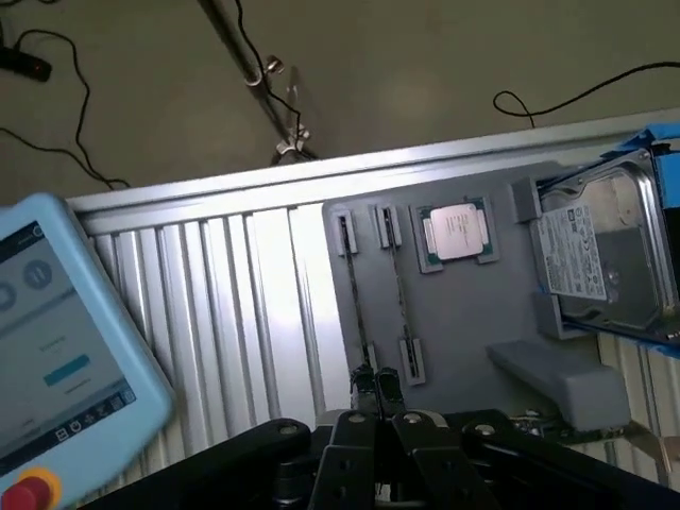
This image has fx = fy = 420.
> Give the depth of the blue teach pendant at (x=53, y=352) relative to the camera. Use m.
0.328 m
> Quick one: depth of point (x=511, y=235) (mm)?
347 mm
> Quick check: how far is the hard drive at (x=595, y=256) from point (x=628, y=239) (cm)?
3.3 cm
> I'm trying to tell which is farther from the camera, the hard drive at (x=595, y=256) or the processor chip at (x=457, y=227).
the processor chip
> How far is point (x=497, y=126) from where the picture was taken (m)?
1.191 m
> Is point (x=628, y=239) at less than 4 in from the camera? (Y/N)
N
